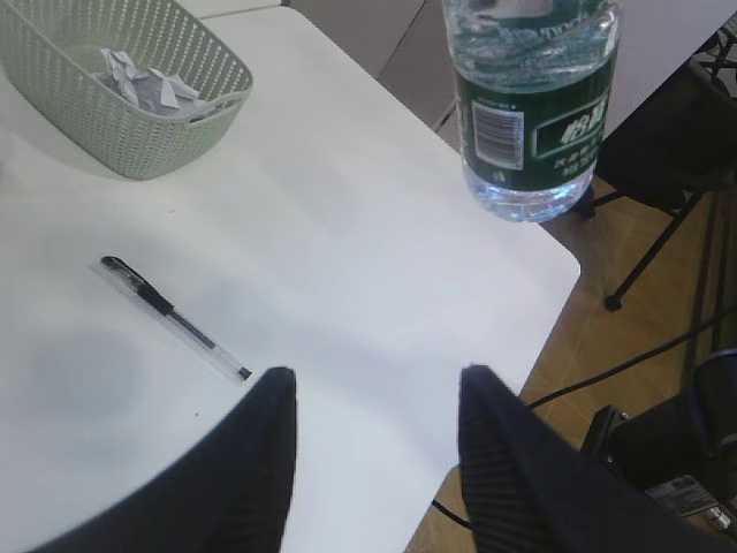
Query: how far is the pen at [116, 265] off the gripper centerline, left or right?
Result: Estimate: 0.205m to the left.
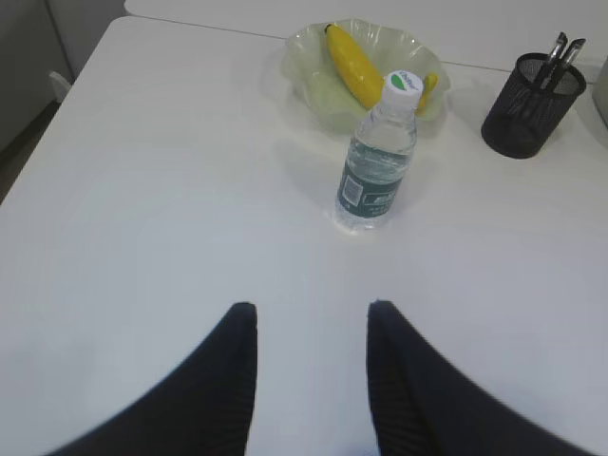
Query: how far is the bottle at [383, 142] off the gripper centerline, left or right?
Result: Estimate: 0.066m to the right.
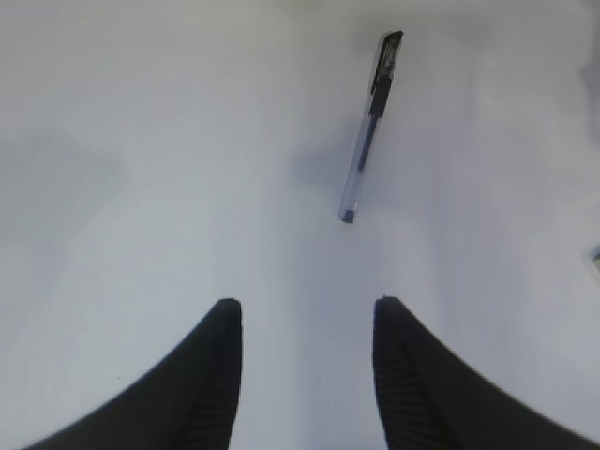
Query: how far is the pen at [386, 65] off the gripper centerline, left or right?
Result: Estimate: 0.061m to the right.
